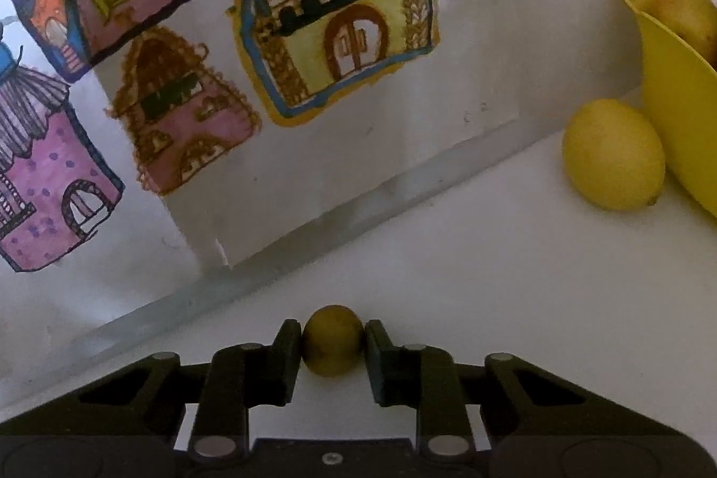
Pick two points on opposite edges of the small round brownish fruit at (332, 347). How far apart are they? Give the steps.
Physical span: about 2.7 cm
Endpoints: (332, 305), (332, 377)
Span in pixels = 377 - 305 = 72 px
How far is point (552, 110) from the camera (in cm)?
20.7
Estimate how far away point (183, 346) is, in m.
0.189
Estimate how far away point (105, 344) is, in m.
0.191
